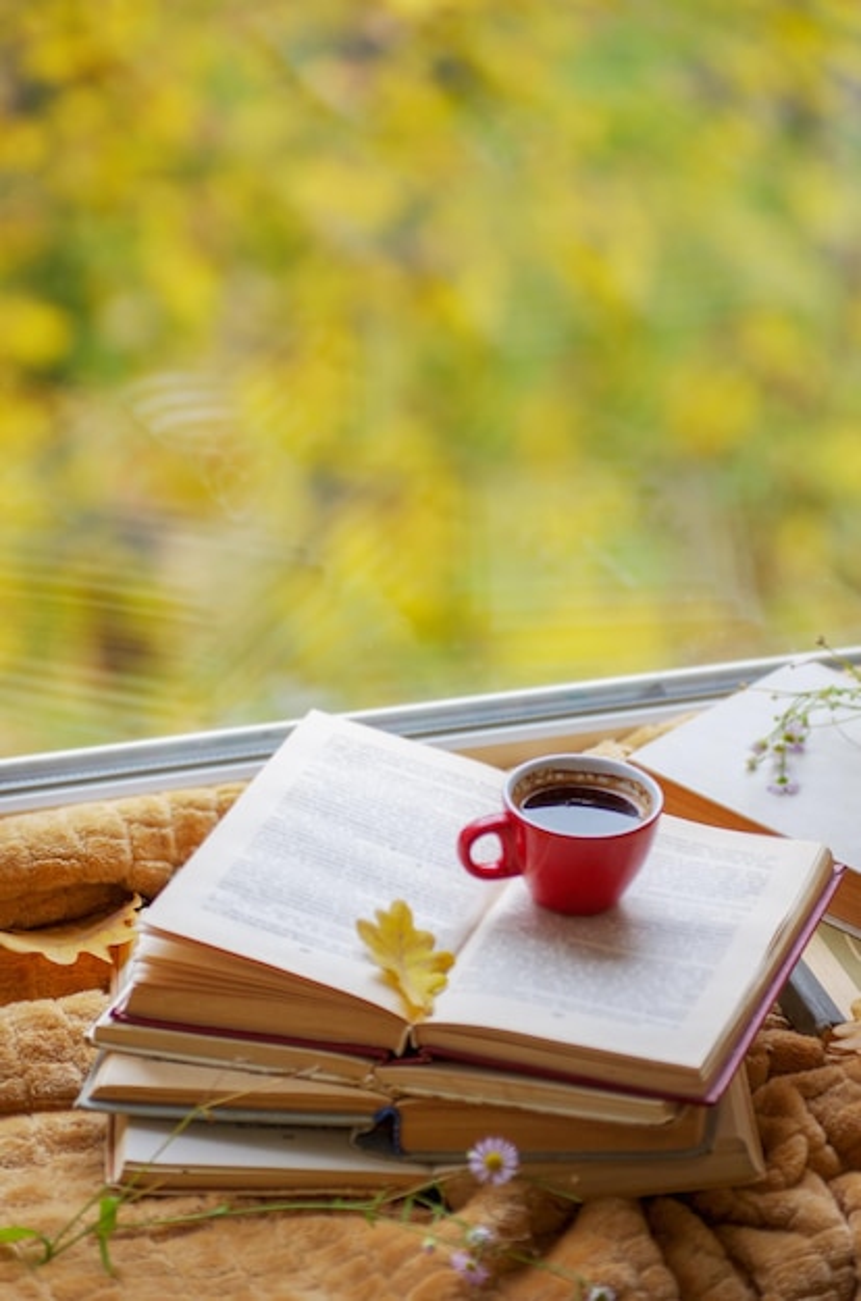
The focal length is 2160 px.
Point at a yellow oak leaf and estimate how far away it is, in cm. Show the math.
Location: (406, 957)
Edges: (379, 909), (431, 1011)
Apparent size = sqrt((431 - 379)^2 + (1011 - 909)^2) = 114 px
Real size ≈ 4.3 cm
Distance from the camera = focal length * real size / apparent size = 2160 * 4.3 / 114 = 81.5 cm
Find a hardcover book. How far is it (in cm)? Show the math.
Location: (502, 944)
Edges: (159, 900), (789, 963)
Apparent size = sqrt((789 - 159)^2 + (963 - 900)^2) = 633 px
Real size ≈ 24.5 cm
Distance from the camera = focal length * real size / apparent size = 2160 * 24.5 / 633 = 83.6 cm
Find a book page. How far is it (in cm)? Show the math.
Location: (641, 948)
Edges: (429, 1036), (828, 873)
Apparent size = sqrt((828 - 429)^2 + (1036 - 873)^2) = 431 px
Real size ≈ 16.6 cm
Distance from the camera = focal length * real size / apparent size = 2160 * 16.6 / 431 = 83.2 cm
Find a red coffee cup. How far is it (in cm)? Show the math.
Location: (568, 830)
Edges: (460, 859), (662, 805)
Apparent size = sqrt((662 - 460)^2 + (859 - 805)^2) = 209 px
Real size ≈ 8.4 cm
Distance from the camera = focal length * real size / apparent size = 2160 * 8.4 / 209 = 86.8 cm
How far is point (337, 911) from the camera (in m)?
0.856
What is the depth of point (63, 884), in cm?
97.8
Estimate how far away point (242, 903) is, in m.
0.849
